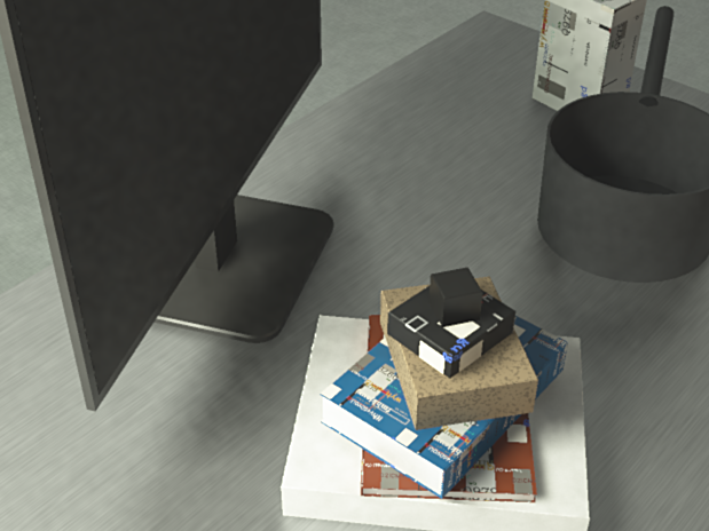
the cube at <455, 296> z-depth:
836 mm
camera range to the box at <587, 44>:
1304 mm
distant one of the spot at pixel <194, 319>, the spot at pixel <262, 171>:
The spot at pixel <262, 171>
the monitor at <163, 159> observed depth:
909 mm
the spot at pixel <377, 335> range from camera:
992 mm
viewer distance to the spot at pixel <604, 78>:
1312 mm
